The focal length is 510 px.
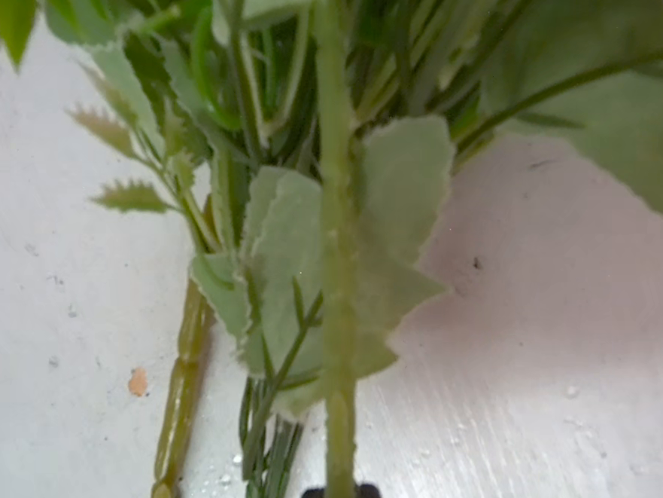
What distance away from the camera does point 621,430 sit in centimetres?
12.2

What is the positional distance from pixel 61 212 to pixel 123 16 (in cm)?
7.6

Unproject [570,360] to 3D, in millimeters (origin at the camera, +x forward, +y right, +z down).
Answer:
(122, 58, 25)

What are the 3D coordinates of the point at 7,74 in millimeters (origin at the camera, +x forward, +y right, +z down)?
(142, -91, -46)

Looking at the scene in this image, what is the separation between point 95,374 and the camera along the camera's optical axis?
5.80 inches

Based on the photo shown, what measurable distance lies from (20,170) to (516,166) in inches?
5.30

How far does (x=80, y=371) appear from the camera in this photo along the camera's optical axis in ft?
0.486

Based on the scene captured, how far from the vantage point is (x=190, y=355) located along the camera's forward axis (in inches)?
5.52

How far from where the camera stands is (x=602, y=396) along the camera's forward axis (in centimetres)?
12.2

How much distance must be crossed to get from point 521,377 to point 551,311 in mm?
17

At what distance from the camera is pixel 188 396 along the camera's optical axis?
14.2 centimetres

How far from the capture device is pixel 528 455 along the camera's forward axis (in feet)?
0.415

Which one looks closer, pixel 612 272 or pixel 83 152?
pixel 612 272

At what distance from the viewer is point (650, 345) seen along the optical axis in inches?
4.65

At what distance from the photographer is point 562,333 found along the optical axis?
122 millimetres

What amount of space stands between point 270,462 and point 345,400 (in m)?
0.069

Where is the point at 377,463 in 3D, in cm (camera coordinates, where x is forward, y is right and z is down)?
(13.4, 1.2, 5.2)

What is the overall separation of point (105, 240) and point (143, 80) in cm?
6.3

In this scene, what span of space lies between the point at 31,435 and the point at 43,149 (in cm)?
7.9
